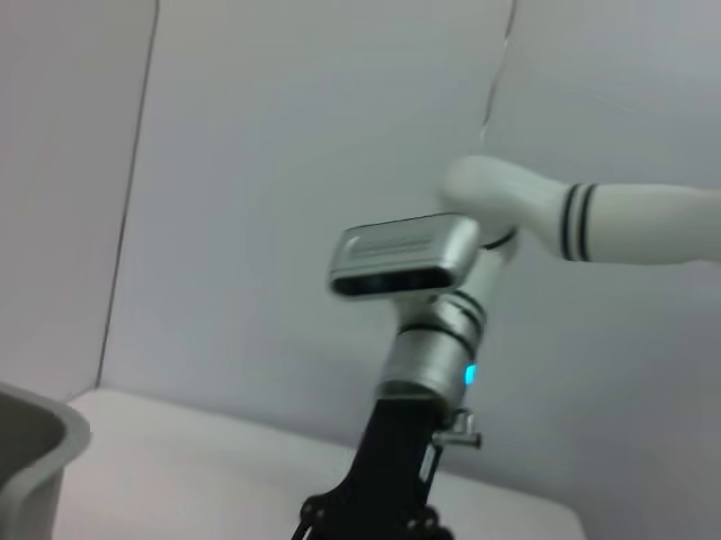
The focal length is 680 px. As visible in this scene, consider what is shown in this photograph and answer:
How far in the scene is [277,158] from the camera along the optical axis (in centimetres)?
77.7

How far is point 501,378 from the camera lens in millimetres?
794

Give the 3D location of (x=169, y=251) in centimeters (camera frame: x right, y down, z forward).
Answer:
(-21.4, -2.6, 80.3)

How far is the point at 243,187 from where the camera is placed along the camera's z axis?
786 mm

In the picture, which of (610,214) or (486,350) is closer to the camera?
(610,214)

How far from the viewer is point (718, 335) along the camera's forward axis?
762 mm

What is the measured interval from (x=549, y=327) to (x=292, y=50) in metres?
0.422

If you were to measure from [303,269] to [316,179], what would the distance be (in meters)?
0.105

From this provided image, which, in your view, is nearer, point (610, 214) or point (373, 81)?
point (610, 214)

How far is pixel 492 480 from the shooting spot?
0.808 metres

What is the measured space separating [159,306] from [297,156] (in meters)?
0.243

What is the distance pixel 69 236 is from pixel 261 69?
0.272 meters

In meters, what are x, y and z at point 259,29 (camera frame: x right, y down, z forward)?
(-0.102, -0.267, 0.754)

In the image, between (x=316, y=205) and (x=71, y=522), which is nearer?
(x=71, y=522)

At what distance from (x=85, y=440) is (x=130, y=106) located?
0.550 m

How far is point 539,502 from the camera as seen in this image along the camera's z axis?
76.8cm

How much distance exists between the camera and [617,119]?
743mm

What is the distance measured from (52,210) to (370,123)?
34.0 cm

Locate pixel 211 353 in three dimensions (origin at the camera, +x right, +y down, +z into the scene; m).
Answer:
(-0.169, 0.096, 0.821)

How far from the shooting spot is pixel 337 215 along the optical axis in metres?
0.785

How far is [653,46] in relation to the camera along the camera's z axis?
28.61 inches
